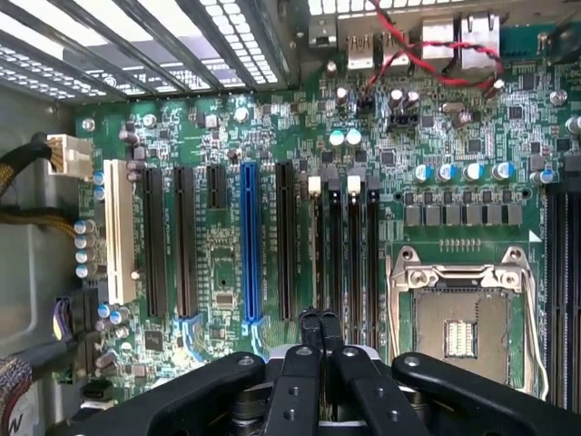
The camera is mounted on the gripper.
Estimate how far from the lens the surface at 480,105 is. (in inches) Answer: about 7.5in
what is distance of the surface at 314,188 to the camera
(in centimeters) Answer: about 18.7cm
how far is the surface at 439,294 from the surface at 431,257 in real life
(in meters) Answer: about 0.021m
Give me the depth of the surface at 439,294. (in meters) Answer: about 0.195m
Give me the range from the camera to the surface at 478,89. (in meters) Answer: about 0.191m
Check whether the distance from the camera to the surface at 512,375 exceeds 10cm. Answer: yes
